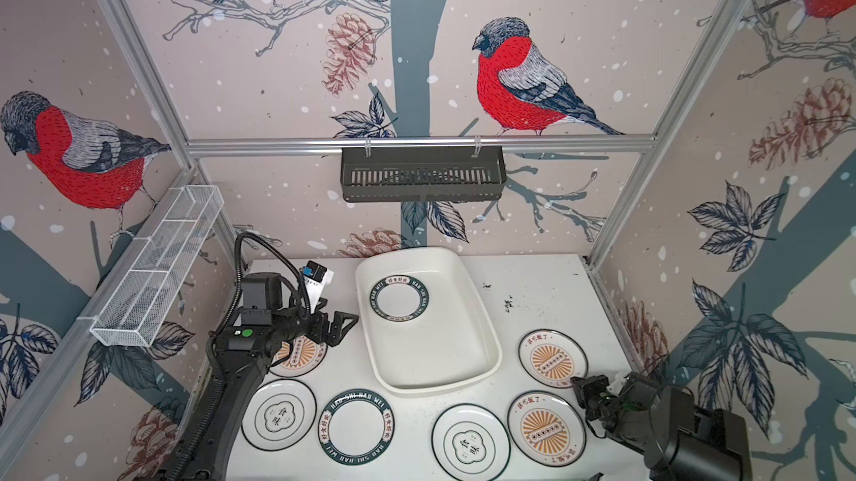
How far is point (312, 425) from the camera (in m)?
0.88
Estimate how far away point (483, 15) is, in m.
0.77
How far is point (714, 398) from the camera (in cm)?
78.9
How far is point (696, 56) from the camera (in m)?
0.80
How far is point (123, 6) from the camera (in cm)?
72.3
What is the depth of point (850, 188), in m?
0.53
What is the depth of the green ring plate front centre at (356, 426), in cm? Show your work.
Real span: about 18.0 cm
Edges: (338, 393), (374, 460)
Span in the image = sqrt((374 - 338)^2 + (460 - 393)^2) = 76 px
Focal length: about 370 px
Depth = focal length * real span / span in the image = 370 * 18.0 / 76 = 87.6 cm
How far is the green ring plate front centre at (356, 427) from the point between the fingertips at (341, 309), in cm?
30.0
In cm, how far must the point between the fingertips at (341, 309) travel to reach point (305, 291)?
14.4
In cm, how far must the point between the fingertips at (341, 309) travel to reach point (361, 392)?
25.7
